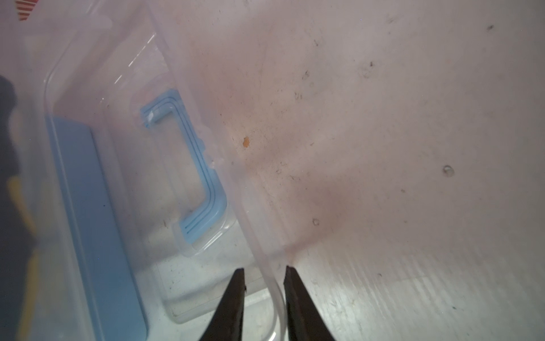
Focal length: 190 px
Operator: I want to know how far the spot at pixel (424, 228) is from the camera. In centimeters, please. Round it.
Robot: The range from the camera to the spot at pixel (424, 228) is 11 centimeters.
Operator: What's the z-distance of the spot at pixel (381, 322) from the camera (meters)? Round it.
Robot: The depth of the spot at pixel (381, 322) is 0.11 meters.
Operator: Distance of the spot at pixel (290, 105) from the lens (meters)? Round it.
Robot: The estimated depth of the spot at pixel (290, 105) from the camera is 0.14 meters.
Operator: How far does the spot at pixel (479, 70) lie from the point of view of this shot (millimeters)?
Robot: The spot at pixel (479, 70) appears at a camera distance of 102 millimeters.
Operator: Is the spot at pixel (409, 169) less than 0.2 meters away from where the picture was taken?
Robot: yes
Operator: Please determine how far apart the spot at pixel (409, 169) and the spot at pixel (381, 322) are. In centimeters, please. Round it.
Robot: Measured point to point, the spot at pixel (409, 169) and the spot at pixel (381, 322) are 9 centimeters apart.
